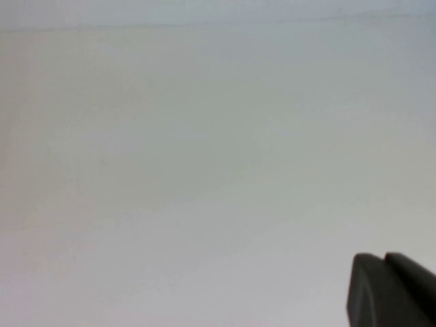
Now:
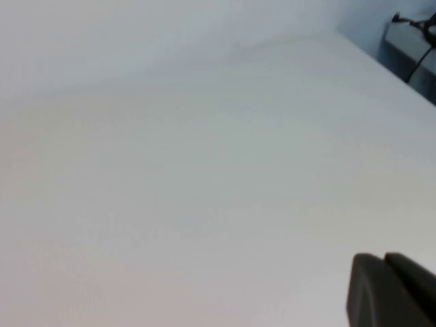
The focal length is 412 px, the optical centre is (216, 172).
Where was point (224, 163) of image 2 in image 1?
[303, 142]
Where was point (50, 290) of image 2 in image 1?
[132, 234]
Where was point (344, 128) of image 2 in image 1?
[426, 130]
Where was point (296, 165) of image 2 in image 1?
[372, 161]
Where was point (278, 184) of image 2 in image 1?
[352, 177]
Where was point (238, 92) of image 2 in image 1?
[328, 65]
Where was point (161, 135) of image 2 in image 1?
[246, 98]
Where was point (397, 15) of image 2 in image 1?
out of view
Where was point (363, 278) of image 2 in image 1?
on the gripper
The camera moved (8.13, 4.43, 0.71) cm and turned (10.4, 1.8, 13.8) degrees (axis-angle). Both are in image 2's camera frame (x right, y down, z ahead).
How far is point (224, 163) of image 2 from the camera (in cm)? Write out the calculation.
Match in image 1: (303, 142)
Lens distortion: small
Without the rotation = (303, 142) rotated by (-10.4, -1.8, -13.8) degrees = (289, 198)
Parallax in x = 289 - 224 = 65 px
Pixels from centre = 289 - 216 = 73 px
Depth = (focal length × move right - pixels from centre × move ahead) / parallax = (412 × 8.13 - 73 × 0.71) / 65 = (3349.56 - 51.83) / 65 = 3297.73 / 65 = 50.7 cm
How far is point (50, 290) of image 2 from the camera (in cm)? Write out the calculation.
Match in image 1: (132, 234)
Lens distortion: small
Without the rotation = (132, 234) rotated by (-10.4, -1.8, -13.8) degrees = (142, 335)
Parallax in x = 142 - 50 = 92 px
Pixels from centre = 142 - 216 = -74 px
Depth = (focal length × move right - pixels from centre × move ahead) / parallax = (412 × 8.13 - (-74) × 0.71) / 92 = (3349.56 - (-52.54)) / 92 = 3402.1 / 92 = 37.0 cm
